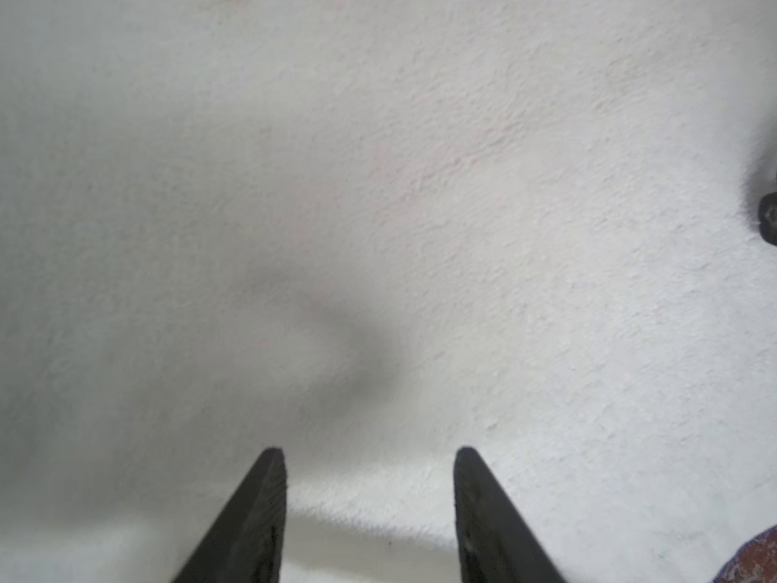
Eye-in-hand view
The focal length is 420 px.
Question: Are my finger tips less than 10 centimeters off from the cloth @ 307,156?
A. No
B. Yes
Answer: B. Yes

